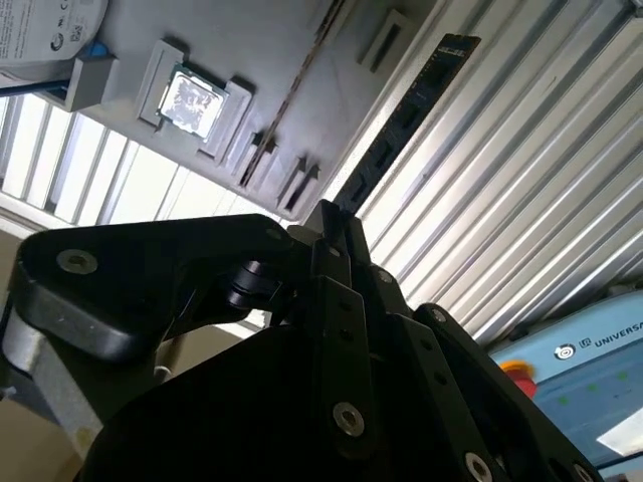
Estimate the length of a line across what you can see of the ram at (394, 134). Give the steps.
True size ≈ 7.2 cm
Opposite edges: (342, 209), (464, 36)
Apparent size = √((464 − 342)² + (209 − 36)²) = 212 px
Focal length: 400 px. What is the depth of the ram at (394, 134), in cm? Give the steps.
Distance = focal length × true size ÷ apparent size = 400 × 7.2 ÷ 212 = 13.6 cm
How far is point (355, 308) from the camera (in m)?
0.09
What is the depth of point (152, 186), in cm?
30.3
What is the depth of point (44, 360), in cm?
6.7
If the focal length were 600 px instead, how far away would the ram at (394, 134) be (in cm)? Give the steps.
Distance = focal length × true size ÷ apparent size = 600 × 7.2 ÷ 212 = 20.4 cm
